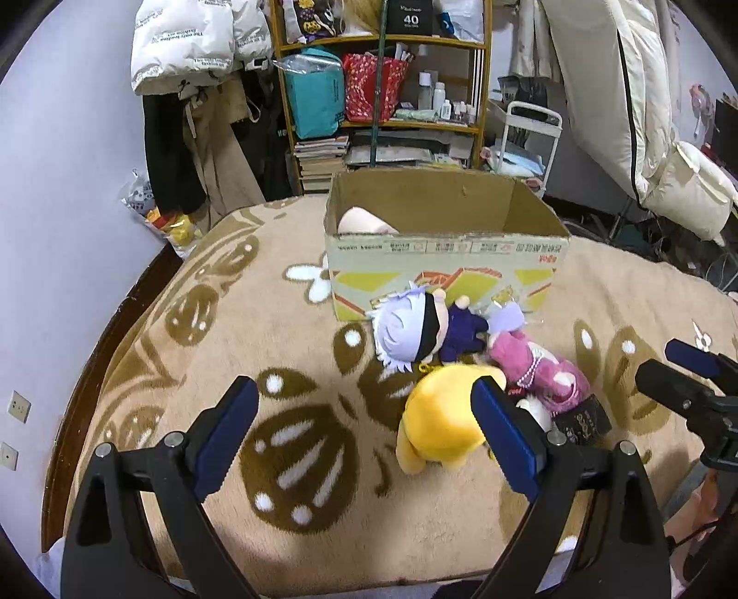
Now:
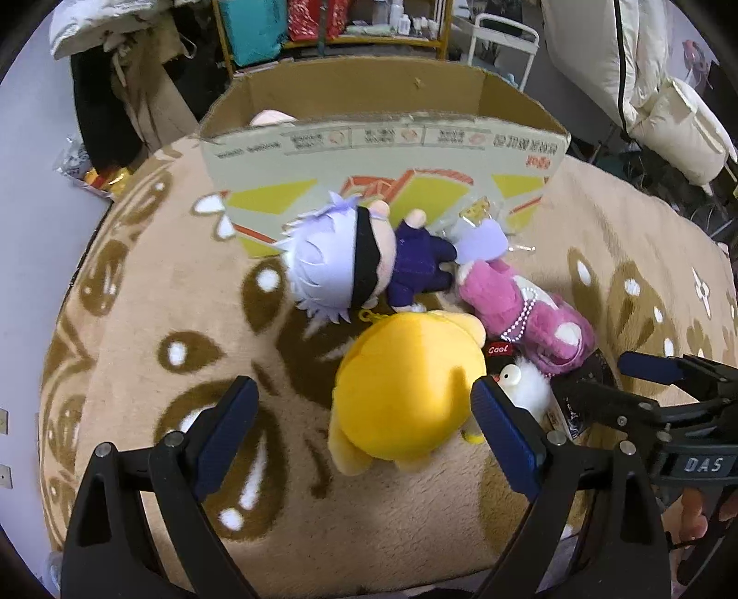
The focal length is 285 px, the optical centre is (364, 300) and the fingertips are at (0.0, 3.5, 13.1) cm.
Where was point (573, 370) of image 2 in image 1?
[571, 409]
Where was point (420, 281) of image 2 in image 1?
[462, 345]
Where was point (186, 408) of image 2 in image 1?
[279, 425]
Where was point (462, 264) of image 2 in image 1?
[492, 334]
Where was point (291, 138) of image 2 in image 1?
[390, 244]
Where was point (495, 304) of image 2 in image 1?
[513, 360]
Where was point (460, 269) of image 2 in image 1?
[490, 337]
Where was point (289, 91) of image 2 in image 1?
[369, 191]
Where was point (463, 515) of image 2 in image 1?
[487, 516]
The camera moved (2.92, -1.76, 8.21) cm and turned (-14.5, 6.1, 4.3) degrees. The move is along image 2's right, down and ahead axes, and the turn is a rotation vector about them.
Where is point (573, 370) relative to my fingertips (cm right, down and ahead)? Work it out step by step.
Match in image 1: (571, 409)
Lens distortion: too large to triangulate
Depth by eye ≈ 16.1 cm
Right of the camera ≈ 15.1 cm
Down from the camera ≈ 5.1 cm
From the fingertips = (right, down, depth) - fingertips = (15.1, 5.1, 16.1) - (0.0, 3.5, 13.1) = (15.1, 1.6, 3.0) cm
Would the fingertips close on that exact spot? no
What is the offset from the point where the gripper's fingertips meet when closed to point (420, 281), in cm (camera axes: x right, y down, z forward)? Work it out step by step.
Match in image 1: (462, 345)
Lens distortion: too large to triangulate
Depth by eye ≈ 18.3 cm
Right of the camera = (x - centre x) × depth / focal length = (420 - 364) × 18.3 / 285 = 3.6 cm
Down from the camera = (y - centre y) × depth / focal length = (281 - 300) × 18.3 / 285 = -1.2 cm
From the fingertips = (right, down, depth) - fingertips = (3.6, -1.2, 18.3) - (0.0, 3.5, 13.1) = (3.6, -4.7, 5.2) cm
Would the fingertips close on that exact spot? no
